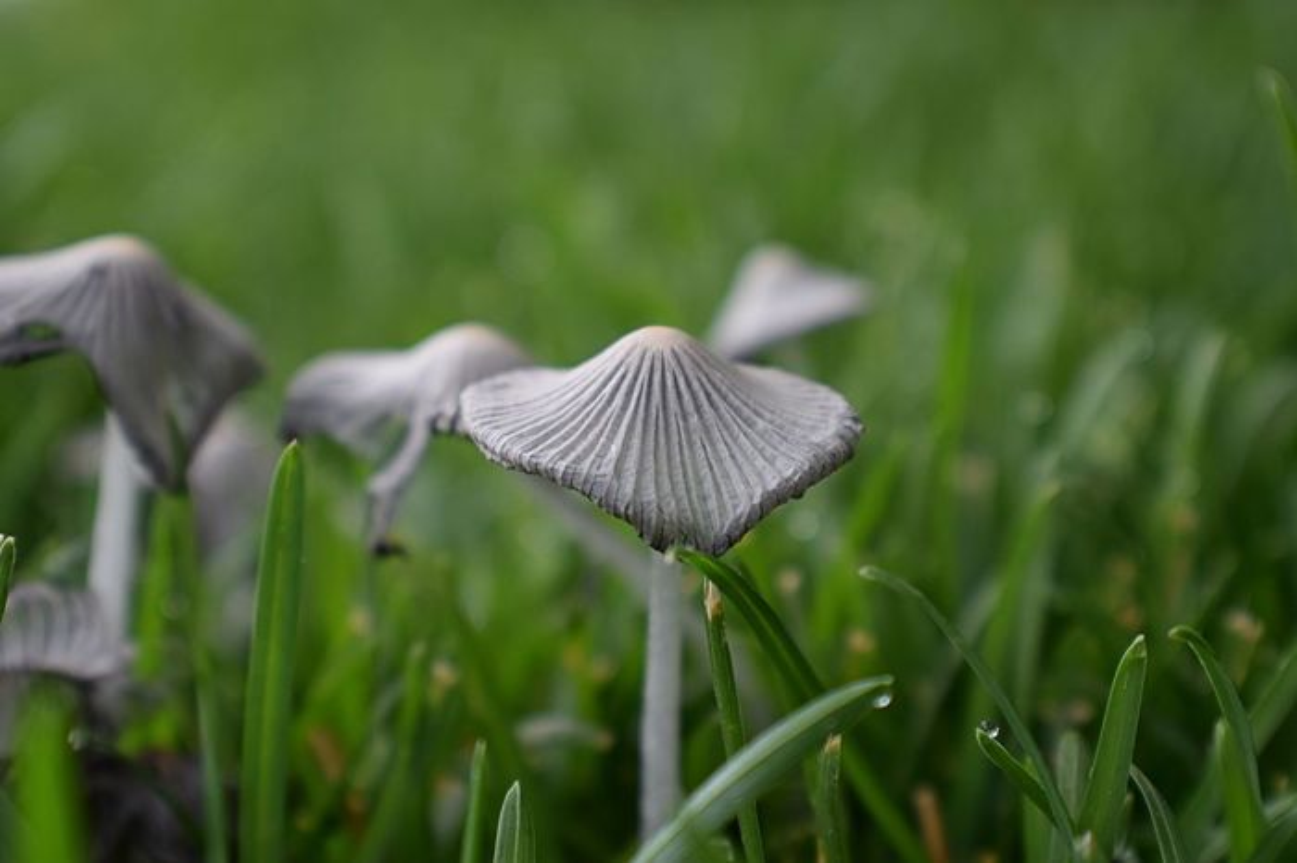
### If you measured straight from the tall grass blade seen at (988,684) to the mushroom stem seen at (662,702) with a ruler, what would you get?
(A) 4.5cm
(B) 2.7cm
B

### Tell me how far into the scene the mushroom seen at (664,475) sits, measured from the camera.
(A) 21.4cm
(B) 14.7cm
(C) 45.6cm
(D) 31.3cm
B

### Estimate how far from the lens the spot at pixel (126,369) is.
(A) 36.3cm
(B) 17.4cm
B

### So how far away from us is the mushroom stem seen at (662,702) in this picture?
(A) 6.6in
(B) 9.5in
A

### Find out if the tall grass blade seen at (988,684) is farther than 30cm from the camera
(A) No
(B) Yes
A

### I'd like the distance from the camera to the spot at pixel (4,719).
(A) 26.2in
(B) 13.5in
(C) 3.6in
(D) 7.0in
D

